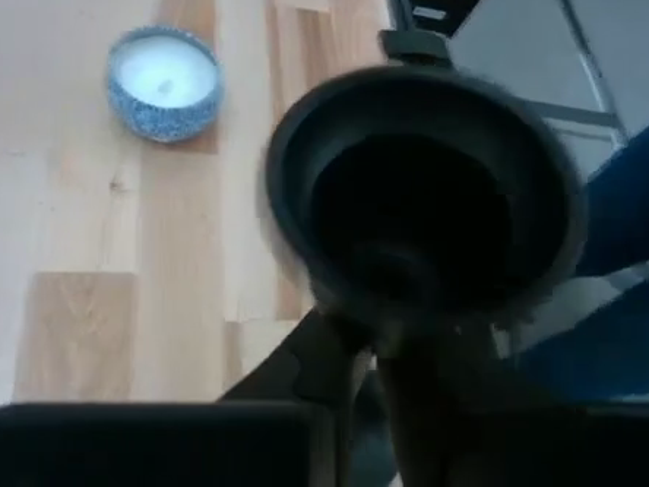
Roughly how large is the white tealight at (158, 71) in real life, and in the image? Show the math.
Real size ≈ 5.6 cm
Edges: (116, 71), (217, 71)
Size in pixels = 217 - 116 = 101 px
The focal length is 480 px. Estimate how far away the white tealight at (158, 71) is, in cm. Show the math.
Distance = focal length × real size / size in pixels = 480 × 5.6 / 101 = 26.6 cm
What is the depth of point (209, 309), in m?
0.253
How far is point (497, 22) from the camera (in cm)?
201.8
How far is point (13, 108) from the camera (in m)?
0.267
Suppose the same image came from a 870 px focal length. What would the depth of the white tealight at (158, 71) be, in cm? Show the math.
Distance = focal length × real size / size in pixels = 870 × 5.6 / 101 = 48.2 cm
